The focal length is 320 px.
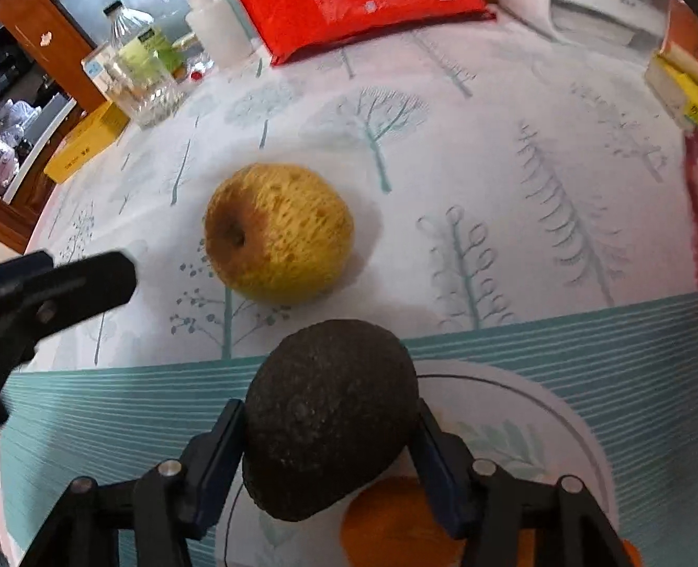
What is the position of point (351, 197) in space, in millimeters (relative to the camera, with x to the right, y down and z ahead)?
(2, -51, 186)

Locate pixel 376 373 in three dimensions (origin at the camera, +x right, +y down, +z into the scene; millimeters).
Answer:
(8, 26, 90)

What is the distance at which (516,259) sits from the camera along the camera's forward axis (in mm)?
148

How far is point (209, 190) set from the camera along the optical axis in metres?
0.223

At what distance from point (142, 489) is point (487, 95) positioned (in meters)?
0.303

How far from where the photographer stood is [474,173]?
0.578 feet

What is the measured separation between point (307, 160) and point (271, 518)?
21.6 cm

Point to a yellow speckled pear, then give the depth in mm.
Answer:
(278, 230), 120 mm

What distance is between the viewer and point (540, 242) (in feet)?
0.489

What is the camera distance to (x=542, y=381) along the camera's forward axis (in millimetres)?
121

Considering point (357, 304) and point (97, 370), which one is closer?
point (357, 304)

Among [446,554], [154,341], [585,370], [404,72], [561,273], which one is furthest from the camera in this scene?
[404,72]

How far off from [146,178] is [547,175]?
34.2 cm

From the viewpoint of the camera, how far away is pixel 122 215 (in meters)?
0.248

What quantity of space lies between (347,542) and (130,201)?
1.069 ft

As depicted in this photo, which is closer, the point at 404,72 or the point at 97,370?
the point at 97,370

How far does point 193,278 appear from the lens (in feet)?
0.615

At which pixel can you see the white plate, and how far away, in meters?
[581, 437], 0.104 meters

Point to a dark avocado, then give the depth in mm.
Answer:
[327, 421], 81 mm

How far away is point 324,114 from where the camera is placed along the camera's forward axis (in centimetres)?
23.1
